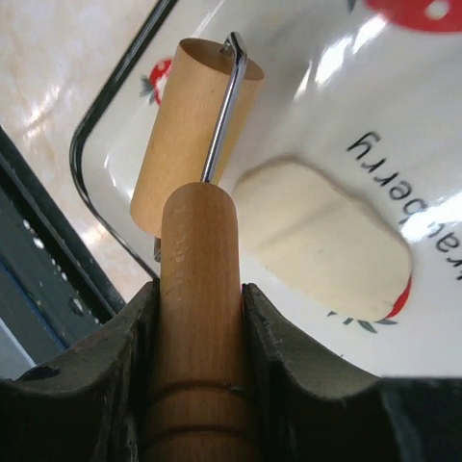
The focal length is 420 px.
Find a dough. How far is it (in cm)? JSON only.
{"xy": [313, 231], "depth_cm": 24.8}
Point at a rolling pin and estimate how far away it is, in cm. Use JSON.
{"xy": [199, 423], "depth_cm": 9.2}
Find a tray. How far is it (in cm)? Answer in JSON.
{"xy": [460, 90], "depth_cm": 19.1}
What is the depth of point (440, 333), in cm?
24.3
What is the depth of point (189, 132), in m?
0.177
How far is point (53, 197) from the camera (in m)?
0.333
